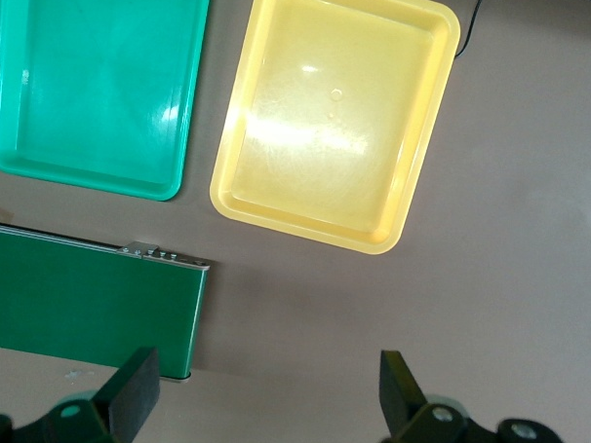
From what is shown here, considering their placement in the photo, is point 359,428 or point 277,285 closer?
point 277,285

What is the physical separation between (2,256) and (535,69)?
738mm

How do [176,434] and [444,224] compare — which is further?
[176,434]

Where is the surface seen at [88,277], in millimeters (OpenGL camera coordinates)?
(-258, -71, -469)

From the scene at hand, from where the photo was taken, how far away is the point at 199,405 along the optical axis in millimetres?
573

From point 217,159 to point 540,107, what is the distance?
45.1 centimetres

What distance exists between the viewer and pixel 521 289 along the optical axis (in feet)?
1.821

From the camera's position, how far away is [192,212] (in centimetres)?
53.2

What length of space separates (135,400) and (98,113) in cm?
48.4

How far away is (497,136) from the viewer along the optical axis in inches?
20.59

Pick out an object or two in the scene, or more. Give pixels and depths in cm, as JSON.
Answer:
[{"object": "long dark-green conveyor belt", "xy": [81, 297], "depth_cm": 47.2}, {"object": "yellow tray", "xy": [340, 119], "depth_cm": 51.5}, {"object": "green tray", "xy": [95, 83], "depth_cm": 50.4}]

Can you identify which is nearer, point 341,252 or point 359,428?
point 341,252

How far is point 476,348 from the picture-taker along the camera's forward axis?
0.567m

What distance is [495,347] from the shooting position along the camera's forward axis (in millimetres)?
567

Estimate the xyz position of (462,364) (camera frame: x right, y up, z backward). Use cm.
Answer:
(25.6, -21.9, -57.1)

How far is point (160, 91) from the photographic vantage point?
1.663ft

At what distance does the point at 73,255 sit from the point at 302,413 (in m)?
0.399

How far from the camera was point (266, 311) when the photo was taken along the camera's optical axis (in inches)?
21.80
